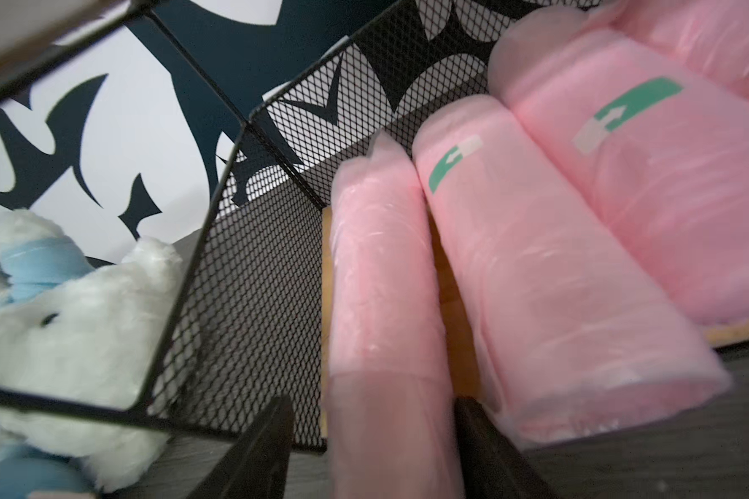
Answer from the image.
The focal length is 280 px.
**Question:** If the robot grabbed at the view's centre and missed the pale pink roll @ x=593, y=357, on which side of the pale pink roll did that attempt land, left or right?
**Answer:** left

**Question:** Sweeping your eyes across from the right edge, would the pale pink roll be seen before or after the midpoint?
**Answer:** before

